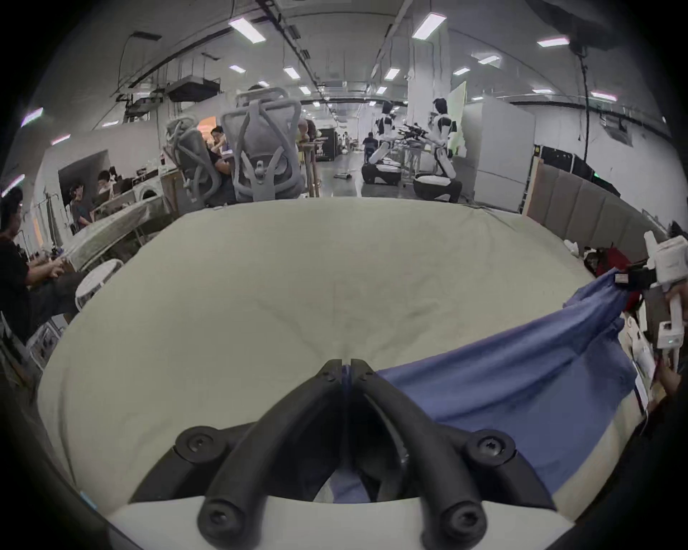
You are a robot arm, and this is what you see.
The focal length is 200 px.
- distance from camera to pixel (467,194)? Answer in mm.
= 2758
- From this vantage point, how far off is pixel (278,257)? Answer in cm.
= 45.6
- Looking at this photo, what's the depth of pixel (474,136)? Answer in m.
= 2.250
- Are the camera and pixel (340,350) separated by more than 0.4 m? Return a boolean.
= False
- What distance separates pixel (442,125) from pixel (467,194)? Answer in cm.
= 120.7
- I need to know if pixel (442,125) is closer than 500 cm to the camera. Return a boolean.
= True
